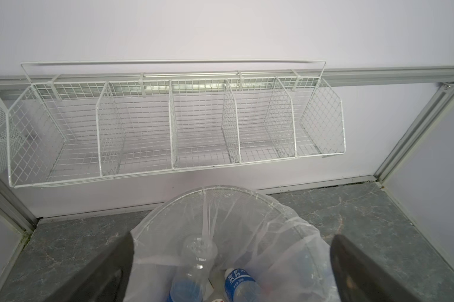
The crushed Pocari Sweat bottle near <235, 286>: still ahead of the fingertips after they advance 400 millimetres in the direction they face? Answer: No.
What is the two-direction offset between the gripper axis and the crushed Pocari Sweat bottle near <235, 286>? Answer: 0.8 inches right, then 13.4 inches down.
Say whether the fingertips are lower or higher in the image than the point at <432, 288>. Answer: Higher.
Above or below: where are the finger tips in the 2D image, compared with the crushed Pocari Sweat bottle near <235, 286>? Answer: Above.
